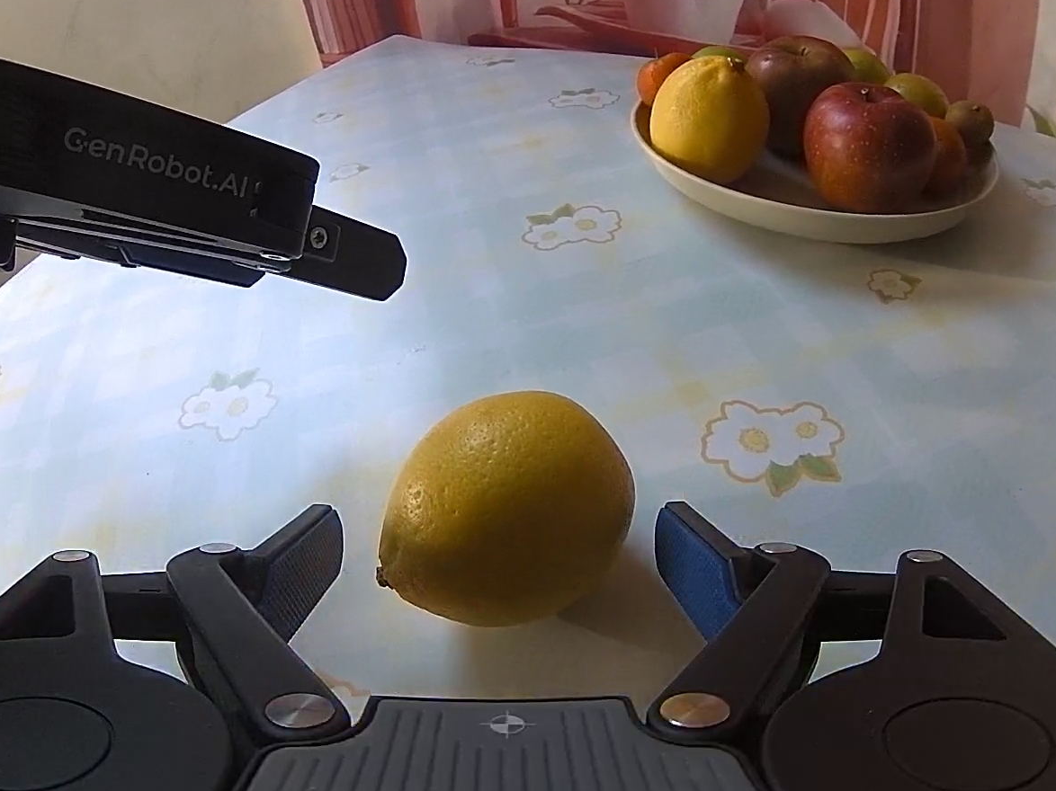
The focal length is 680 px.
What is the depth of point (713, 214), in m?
0.30
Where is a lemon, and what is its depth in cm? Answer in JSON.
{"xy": [507, 513], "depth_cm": 12.4}
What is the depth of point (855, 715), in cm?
5.2
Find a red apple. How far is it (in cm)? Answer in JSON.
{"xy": [872, 144], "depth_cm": 22.8}
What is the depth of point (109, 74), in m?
0.89
